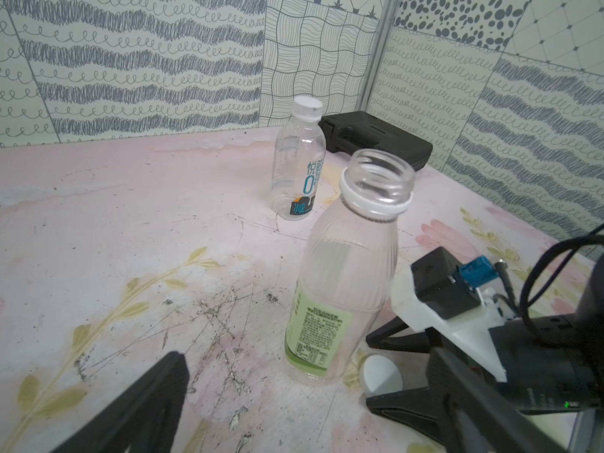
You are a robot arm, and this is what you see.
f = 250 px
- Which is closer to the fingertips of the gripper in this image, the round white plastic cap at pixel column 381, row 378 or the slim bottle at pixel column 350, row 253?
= slim bottle
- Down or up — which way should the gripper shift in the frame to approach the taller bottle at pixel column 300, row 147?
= up
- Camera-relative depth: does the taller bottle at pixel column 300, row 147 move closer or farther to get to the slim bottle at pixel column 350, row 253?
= closer
